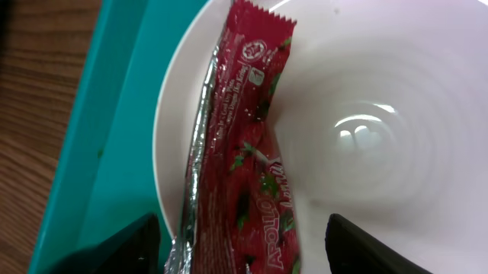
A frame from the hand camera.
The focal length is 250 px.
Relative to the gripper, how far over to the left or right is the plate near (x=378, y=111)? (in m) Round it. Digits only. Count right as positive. 0.06
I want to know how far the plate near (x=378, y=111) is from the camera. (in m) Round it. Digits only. 0.11
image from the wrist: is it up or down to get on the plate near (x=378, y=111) up
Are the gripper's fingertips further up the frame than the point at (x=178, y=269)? yes
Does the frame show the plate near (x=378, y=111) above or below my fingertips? above
